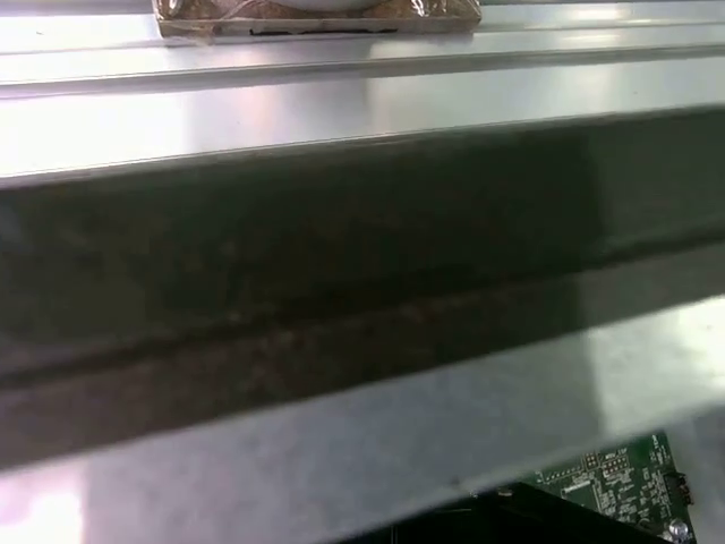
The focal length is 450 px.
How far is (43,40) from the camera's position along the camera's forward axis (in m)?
0.19

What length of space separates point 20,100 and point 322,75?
0.13m

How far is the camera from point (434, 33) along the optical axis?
232mm

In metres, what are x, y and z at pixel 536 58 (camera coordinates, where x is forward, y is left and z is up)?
(0.245, -0.097, 0.120)

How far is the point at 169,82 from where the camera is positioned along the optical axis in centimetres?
19.9

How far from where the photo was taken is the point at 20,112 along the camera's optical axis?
18.3 cm

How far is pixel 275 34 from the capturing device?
212 millimetres

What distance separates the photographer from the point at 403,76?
0.738 ft

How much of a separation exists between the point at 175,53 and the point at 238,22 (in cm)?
3.2

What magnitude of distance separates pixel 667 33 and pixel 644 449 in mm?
241

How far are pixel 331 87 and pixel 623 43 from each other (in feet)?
0.58

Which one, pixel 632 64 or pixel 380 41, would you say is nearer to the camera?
pixel 380 41

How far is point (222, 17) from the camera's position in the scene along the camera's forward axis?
19.9 cm

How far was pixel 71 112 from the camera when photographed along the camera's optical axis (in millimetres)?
188

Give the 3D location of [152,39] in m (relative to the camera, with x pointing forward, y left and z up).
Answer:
(0.199, 0.093, 0.107)

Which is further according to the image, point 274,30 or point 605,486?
point 274,30

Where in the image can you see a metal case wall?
(340, 296)

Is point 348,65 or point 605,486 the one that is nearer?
point 605,486
